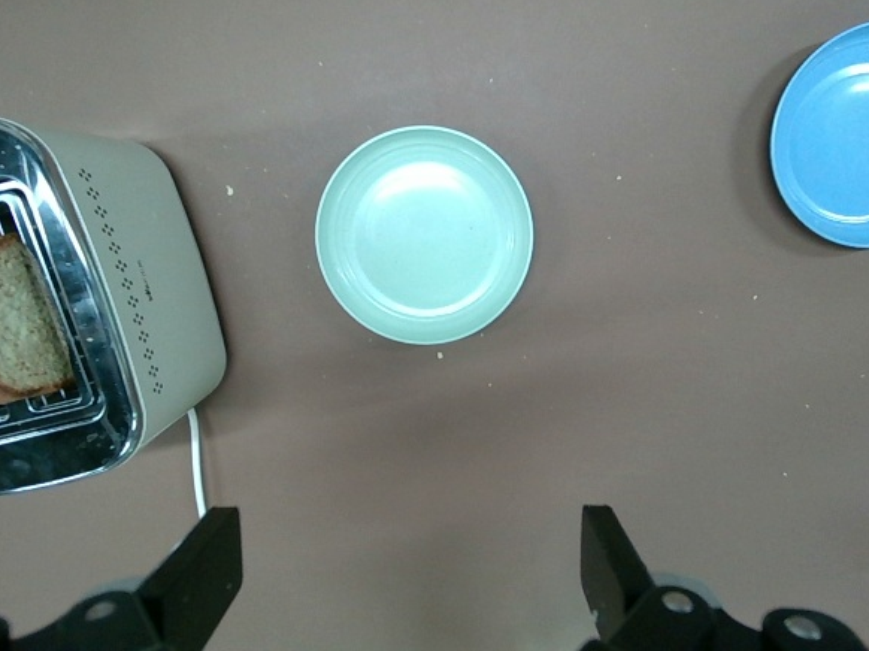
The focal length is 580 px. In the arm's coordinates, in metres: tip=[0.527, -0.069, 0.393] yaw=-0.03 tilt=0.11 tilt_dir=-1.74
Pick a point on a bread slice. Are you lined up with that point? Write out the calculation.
Bread slice: at (18, 356)
Going straight down, the gripper lands at: (445, 282)
Error right in the image ≈ -0.271 m
Error up in the image ≈ -0.010 m
Image right, in the arm's axes = (cos(yaw), sin(yaw)) = (cos(-0.03), sin(-0.03)) = (1.000, -0.030)
Image up, in the arm's axes = (-sin(yaw), cos(yaw)) = (0.030, 1.000)
Move = error right × image right + error up × image up = -0.271 × (1.000, -0.030) + (-0.010) × (0.030, 1.000) = (-0.271, -0.002) m
New position = tip + move = (0.527, -0.069) + (-0.271, -0.002) = (0.256, -0.071) m
Length of the move = √((-0.271)² + (-0.002)²) = 0.271 m
Lined up (within 0.02 m)? 0.271 ≥ 0.02, so no
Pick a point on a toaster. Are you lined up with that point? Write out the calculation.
Toaster: at (91, 203)
Going straight down, the gripper lands at: (445, 282)
Error right in the image ≈ -0.238 m
Error up in the image ≈ 0.084 m
Image right, in the arm's axes = (cos(yaw), sin(yaw)) = (cos(-0.03), sin(-0.03)) = (1.000, -0.030)
Image up, in the arm's axes = (-sin(yaw), cos(yaw)) = (0.030, 1.000)
Move = error right × image right + error up × image up = -0.238 × (1.000, -0.030) + 0.084 × (0.030, 1.000) = (-0.235, 0.091) m
New position = tip + move = (0.527, -0.069) + (-0.235, 0.091) = (0.292, 0.022) m
Length of the move = √((-0.235)² + 0.091²) = 0.252 m
Lined up (within 0.02 m)? 0.252 ≥ 0.02, so no
